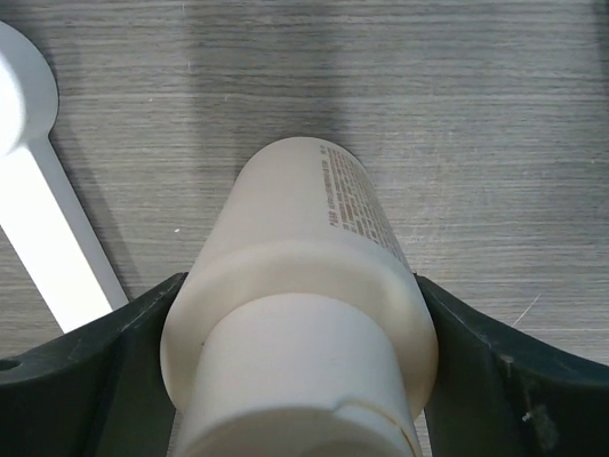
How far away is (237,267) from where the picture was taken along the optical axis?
0.10m

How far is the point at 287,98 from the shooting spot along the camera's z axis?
0.20 meters

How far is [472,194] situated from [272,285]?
149mm

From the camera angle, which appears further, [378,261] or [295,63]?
[295,63]

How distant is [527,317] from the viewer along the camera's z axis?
0.25 m

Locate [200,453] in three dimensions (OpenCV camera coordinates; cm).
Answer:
(-1.7, 3.7, 7.4)

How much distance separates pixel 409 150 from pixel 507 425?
0.501ft

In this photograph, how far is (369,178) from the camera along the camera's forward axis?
0.21 m

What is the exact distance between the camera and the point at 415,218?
8.76 inches

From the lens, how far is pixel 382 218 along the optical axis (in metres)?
0.15

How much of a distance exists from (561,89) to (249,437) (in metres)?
0.20

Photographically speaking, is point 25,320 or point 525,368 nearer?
point 525,368

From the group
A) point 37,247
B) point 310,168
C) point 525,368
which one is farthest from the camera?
point 37,247

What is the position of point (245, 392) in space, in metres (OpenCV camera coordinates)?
(-0.010, 0.028, 0.077)

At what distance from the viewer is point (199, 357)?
0.10 metres

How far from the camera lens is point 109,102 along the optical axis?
0.656 feet

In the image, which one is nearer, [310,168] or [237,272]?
[237,272]

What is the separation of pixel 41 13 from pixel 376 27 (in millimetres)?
140

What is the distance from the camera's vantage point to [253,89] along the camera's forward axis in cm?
19.8

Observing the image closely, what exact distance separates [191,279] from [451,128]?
5.74 inches

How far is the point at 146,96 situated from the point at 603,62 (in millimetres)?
200

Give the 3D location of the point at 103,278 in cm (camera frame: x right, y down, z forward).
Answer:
(-10.0, 2.5, 22.3)

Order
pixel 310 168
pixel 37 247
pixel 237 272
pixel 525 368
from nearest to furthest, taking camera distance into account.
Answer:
1. pixel 525 368
2. pixel 237 272
3. pixel 310 168
4. pixel 37 247
